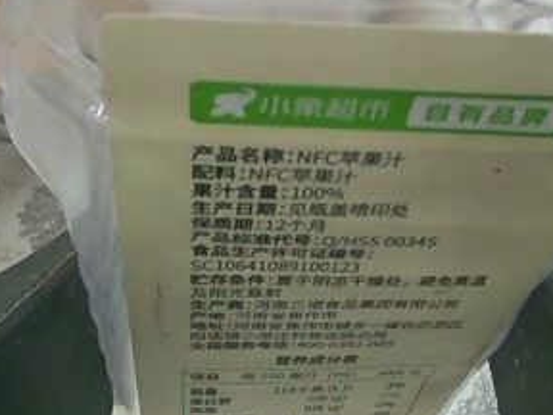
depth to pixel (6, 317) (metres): 0.094
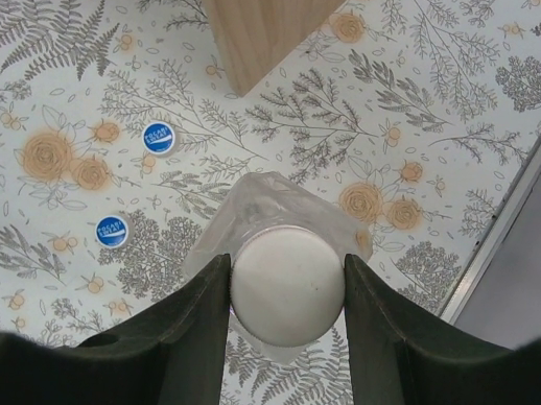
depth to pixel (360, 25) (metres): 0.371
